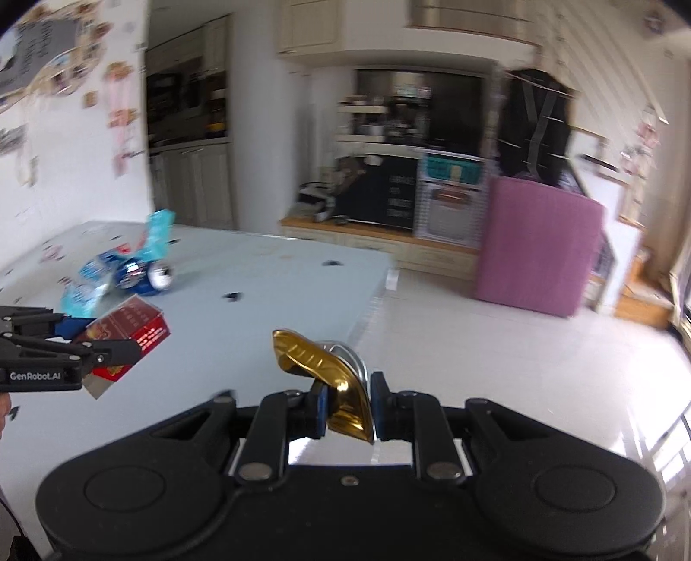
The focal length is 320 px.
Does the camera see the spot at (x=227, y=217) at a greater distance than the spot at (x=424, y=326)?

yes

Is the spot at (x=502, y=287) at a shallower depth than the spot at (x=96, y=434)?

no

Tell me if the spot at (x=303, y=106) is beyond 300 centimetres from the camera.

no

